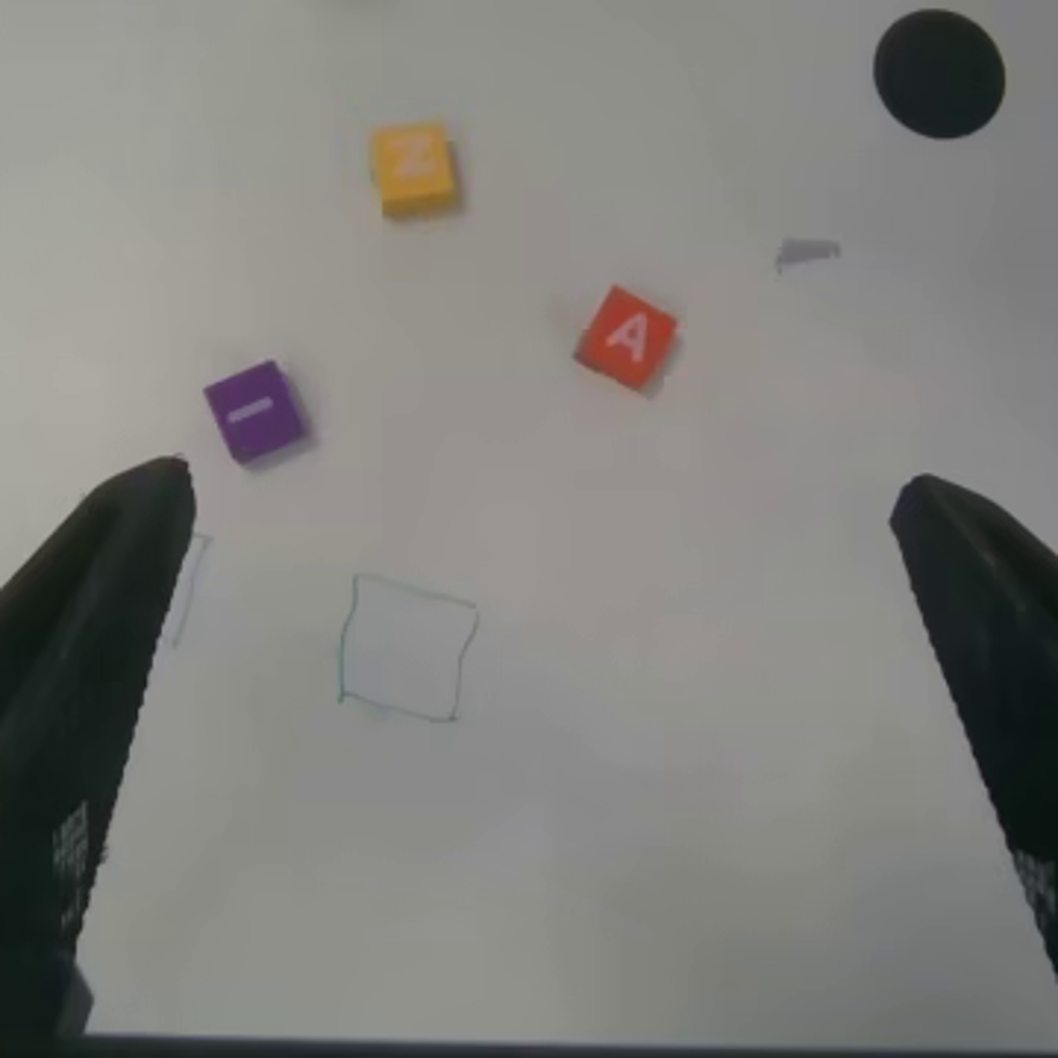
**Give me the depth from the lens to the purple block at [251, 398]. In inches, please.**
14.3 inches

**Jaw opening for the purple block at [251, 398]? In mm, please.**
30 millimetres

